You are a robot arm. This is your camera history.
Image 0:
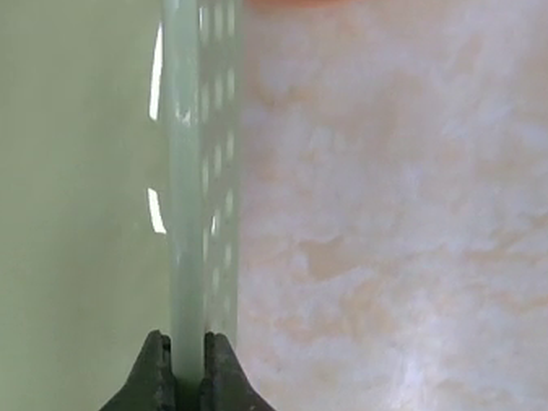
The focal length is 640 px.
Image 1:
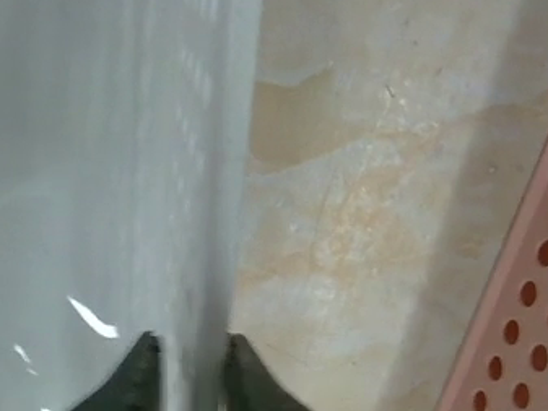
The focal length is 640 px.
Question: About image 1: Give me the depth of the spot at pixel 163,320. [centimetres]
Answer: Around 21.1cm.

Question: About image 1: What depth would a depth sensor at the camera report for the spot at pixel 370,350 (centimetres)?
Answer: The depth is 23.2cm.

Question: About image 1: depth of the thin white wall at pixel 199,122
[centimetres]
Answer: Somewhere near 18.9cm.

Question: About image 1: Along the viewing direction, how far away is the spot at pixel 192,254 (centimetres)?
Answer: Estimated at 20.5cm.

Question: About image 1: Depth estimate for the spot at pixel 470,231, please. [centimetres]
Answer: 22.2cm from the camera.

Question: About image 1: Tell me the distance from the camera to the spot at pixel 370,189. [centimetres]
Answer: Around 21.0cm.

